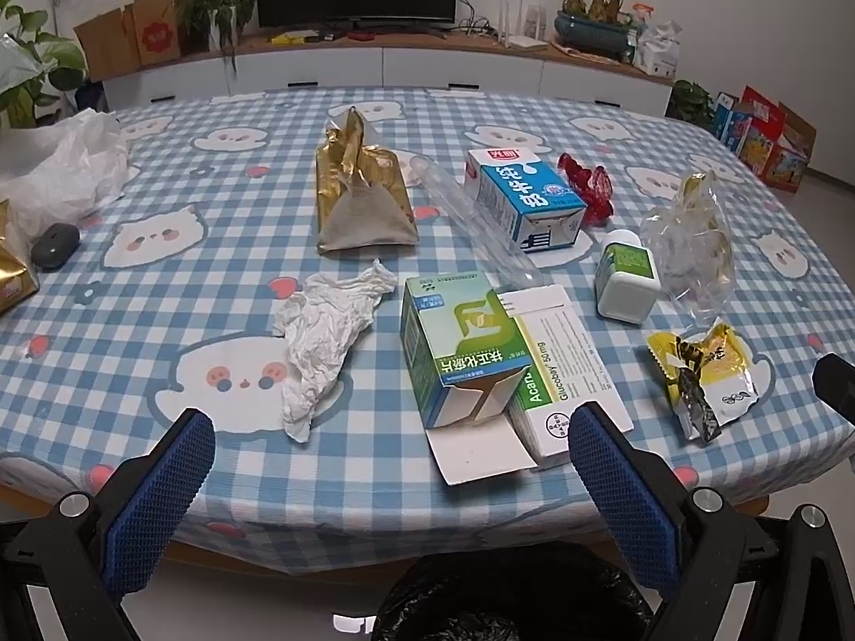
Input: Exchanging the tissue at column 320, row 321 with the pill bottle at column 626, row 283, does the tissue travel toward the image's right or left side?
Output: Right
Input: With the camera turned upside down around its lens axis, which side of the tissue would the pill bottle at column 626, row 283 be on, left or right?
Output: Left
